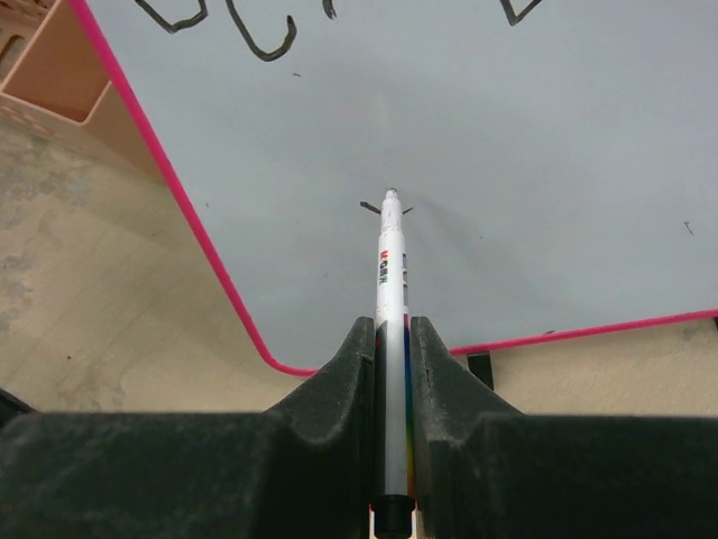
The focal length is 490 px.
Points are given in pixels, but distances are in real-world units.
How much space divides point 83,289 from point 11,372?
7.4 centimetres

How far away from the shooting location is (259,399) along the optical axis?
1.061ft

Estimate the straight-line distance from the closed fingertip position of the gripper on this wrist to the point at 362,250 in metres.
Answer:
0.095

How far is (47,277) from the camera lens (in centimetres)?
37.0

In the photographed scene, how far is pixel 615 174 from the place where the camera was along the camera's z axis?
20.9cm

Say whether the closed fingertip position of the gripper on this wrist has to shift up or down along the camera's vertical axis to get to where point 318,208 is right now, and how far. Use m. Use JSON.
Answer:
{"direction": "up", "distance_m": 0.046}

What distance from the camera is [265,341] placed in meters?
0.280

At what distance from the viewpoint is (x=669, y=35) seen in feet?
0.564

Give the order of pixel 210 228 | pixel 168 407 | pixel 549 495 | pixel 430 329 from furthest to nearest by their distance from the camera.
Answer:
1. pixel 168 407
2. pixel 210 228
3. pixel 430 329
4. pixel 549 495

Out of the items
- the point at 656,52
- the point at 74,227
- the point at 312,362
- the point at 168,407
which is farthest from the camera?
the point at 74,227

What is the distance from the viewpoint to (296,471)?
0.035 meters

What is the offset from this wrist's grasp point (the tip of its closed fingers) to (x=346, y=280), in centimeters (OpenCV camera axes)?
(-1.7, -1.2, 10.3)

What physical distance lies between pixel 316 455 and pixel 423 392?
0.048 meters

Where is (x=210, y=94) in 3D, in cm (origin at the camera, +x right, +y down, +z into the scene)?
(-5.7, -6.7, 19.4)

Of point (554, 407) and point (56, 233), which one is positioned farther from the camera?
point (56, 233)

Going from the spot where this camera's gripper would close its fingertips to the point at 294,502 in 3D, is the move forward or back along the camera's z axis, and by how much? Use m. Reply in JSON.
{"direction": "back", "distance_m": 0.114}

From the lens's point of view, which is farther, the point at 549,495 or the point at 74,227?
the point at 74,227

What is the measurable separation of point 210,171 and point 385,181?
0.246 ft

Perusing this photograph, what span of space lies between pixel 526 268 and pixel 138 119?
0.616 feet

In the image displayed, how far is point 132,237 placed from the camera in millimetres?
367

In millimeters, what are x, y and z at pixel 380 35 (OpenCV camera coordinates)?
(8, -85, 178)

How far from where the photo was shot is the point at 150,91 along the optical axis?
0.636 feet

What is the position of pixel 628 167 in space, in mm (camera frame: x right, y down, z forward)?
(120, -45, 207)

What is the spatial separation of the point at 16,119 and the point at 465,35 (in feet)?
1.167

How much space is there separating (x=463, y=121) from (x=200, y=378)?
242mm

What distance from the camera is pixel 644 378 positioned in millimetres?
285
